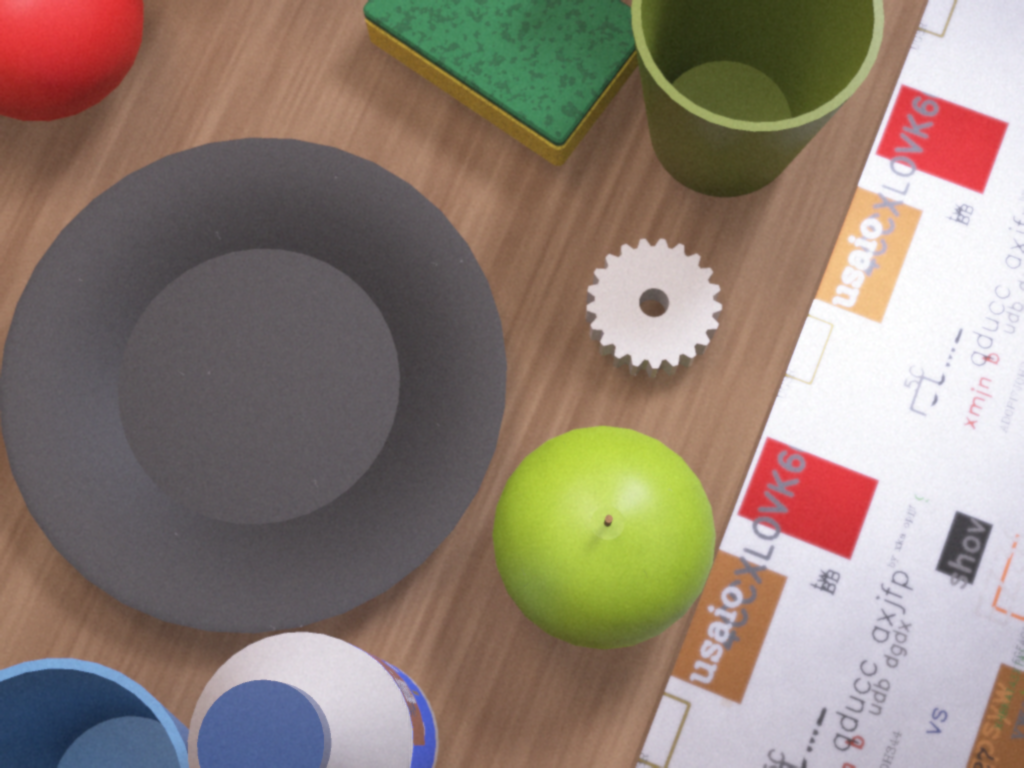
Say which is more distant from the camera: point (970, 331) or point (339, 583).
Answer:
point (970, 331)
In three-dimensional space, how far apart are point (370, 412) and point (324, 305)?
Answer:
about 4.5 cm
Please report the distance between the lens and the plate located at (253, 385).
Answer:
about 57.0 cm
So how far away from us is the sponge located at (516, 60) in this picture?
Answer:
about 57.2 cm
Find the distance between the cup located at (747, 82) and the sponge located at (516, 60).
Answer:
about 9.1 cm
